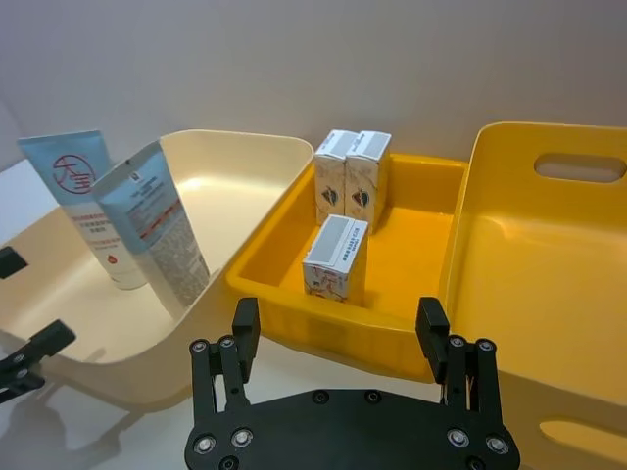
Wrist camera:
Need depth of pixel <140, 38> from the camera.
[A] 0.499 meters
[B] 0.902 meters
[C] 0.153 meters
[D] 0.276 meters
A
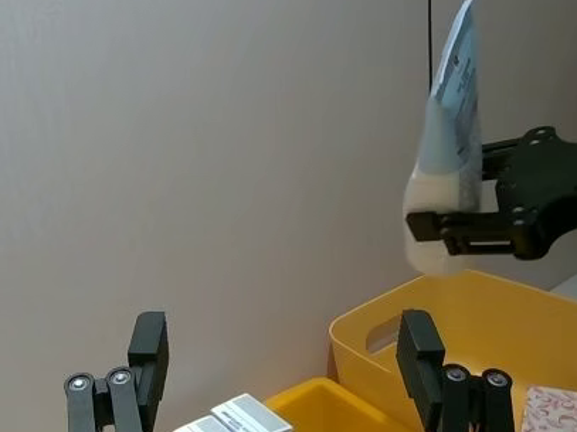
Need depth of pixel <570, 279> from the camera.
[A] 0.394 meters
[B] 0.823 meters
[C] 0.188 meters
[D] 0.090 meters
B
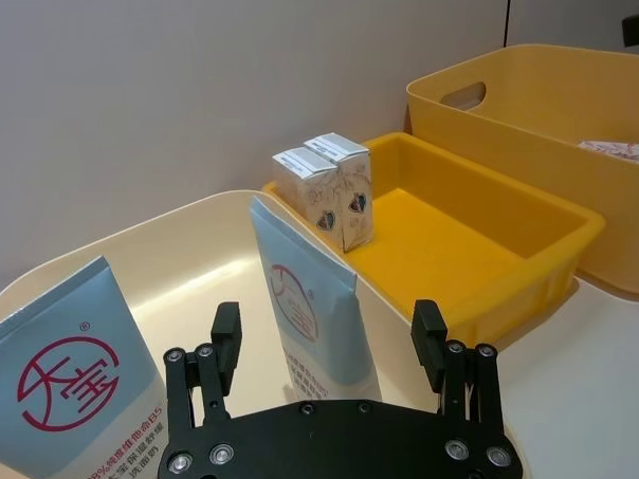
Need depth of pixel <597, 154> from the camera.
[A] 0.575 meters
[B] 0.287 meters
B
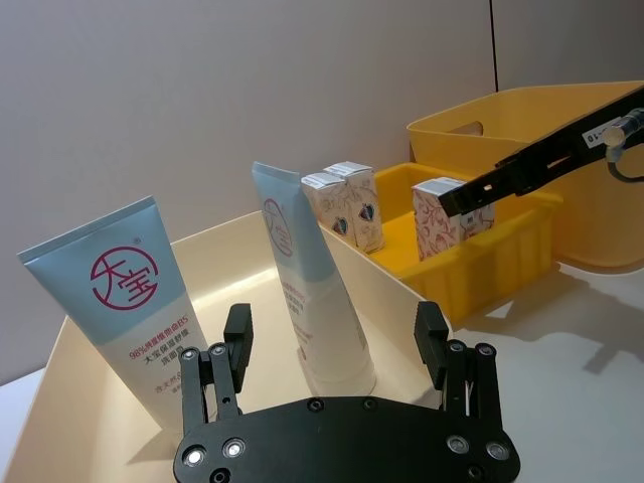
Need depth of pixel <114, 252> from the camera.
[A] 0.145 meters
[B] 0.235 meters
[C] 0.382 meters
[D] 0.089 meters
B
